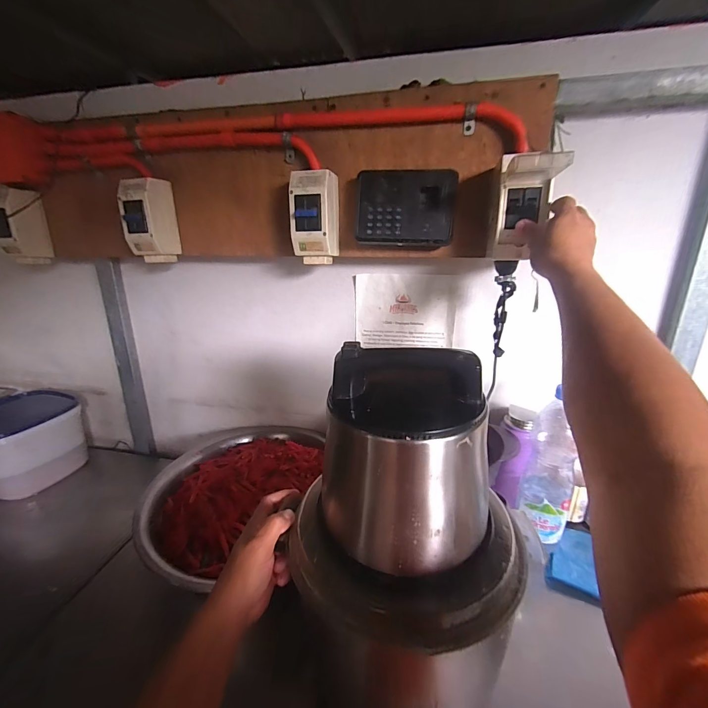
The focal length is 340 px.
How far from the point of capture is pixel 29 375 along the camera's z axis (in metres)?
1.054

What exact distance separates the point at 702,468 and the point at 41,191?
1109 millimetres

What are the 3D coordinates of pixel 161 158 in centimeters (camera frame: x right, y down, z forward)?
(-38.6, -39.1, 68.8)

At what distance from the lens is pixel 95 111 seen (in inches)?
28.02

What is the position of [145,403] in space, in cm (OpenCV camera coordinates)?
(-57.7, 13.7, 95.3)

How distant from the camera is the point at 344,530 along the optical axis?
0.349m

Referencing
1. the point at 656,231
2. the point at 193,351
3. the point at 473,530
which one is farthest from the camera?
the point at 193,351

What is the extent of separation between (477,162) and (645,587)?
1.928 feet

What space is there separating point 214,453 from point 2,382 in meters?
0.838

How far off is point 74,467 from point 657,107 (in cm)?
146.1

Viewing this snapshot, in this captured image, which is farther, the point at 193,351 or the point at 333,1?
the point at 333,1

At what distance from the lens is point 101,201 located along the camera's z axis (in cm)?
75.4

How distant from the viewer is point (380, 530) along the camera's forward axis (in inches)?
13.62

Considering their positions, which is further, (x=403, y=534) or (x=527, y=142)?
(x=527, y=142)

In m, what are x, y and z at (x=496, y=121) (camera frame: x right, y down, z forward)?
(0.224, -0.366, 0.540)

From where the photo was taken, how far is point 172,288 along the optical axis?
2.665ft

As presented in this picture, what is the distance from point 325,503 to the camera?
0.359m

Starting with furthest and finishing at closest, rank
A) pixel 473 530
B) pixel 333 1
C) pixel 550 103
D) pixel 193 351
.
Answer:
pixel 333 1 → pixel 193 351 → pixel 550 103 → pixel 473 530

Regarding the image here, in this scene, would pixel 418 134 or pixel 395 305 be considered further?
pixel 395 305

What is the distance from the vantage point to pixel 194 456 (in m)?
0.772

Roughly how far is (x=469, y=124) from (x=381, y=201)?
0.599 feet

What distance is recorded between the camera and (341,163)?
616 mm

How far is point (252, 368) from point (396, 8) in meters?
1.904
